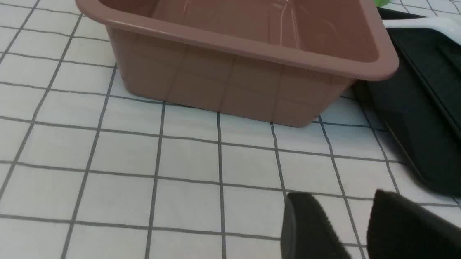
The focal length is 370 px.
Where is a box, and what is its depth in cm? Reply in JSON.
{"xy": [230, 81], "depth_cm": 28.2}
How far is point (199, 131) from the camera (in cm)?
30.4
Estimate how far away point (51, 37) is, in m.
0.357
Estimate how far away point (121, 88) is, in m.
0.324
